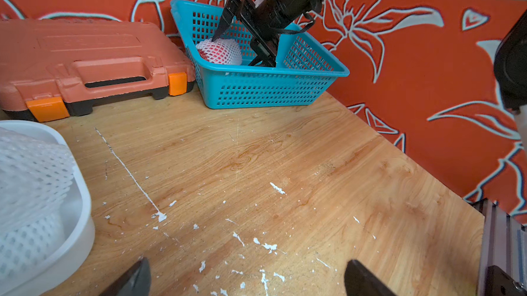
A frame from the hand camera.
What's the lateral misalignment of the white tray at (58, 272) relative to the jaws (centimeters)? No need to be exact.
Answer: left 16
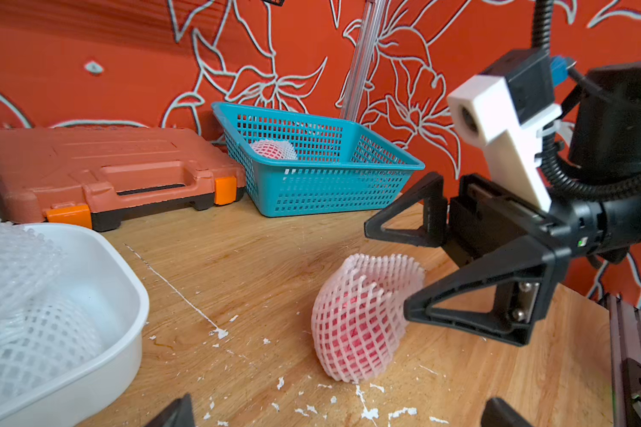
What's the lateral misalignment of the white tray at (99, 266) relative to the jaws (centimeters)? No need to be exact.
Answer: left 21
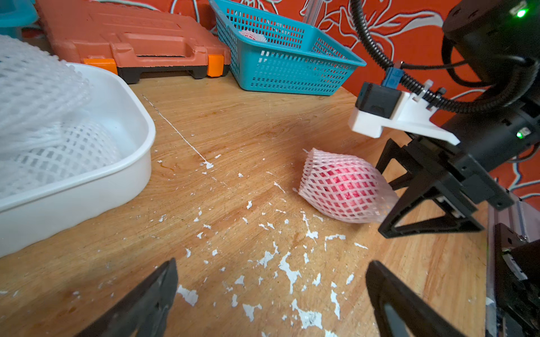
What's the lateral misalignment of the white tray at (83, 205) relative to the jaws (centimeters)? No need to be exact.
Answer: left 15
